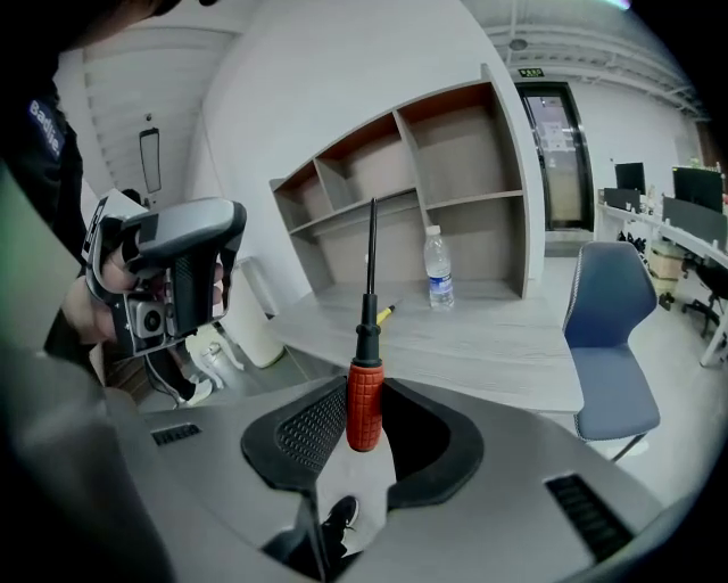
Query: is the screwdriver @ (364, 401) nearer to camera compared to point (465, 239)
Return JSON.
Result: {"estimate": true}
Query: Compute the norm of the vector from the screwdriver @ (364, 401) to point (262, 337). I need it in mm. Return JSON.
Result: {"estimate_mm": 1201}
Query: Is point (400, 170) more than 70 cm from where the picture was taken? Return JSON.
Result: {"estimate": false}
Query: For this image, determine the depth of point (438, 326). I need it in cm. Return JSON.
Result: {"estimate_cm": 38.6}
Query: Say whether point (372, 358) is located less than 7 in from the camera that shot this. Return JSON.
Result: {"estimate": true}
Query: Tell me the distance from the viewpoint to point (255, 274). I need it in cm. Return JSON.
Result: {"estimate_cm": 142.6}
